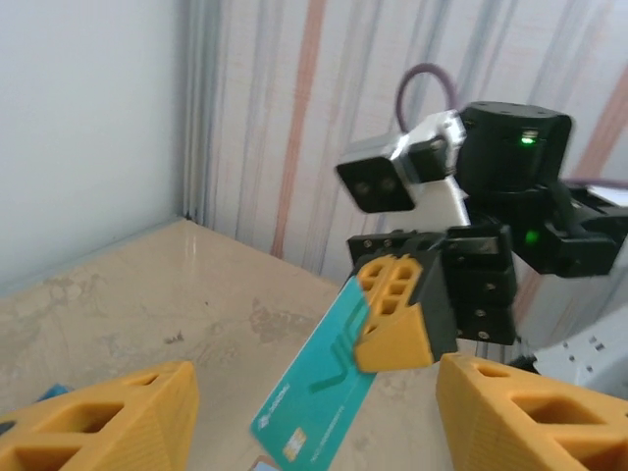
the spot at (399,283) depth from viewpoint ... 204 mm.
the spot at (380,308) depth from viewpoint ... 200 mm.
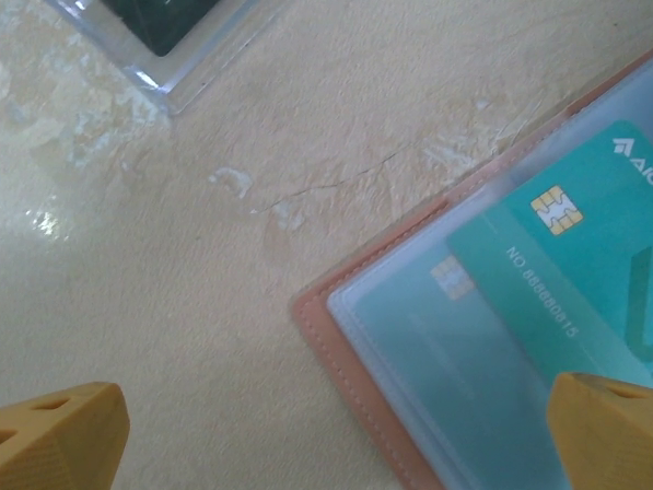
the spot at (129,258) depth from viewpoint ... 145 mm.
the spot at (287,298) depth from viewpoint ... 135 mm.
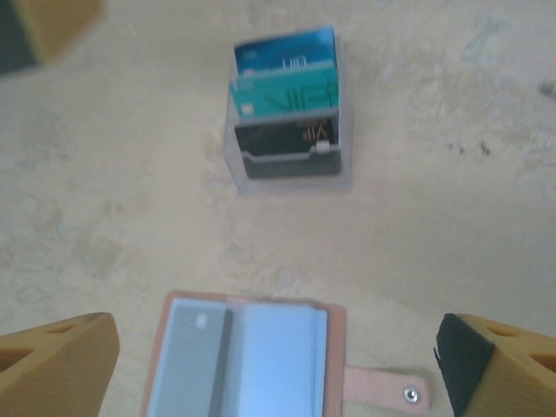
the spot at (158,287) depth from viewpoint ... 320 mm.
the spot at (328,351) depth from viewpoint ... 249 mm.
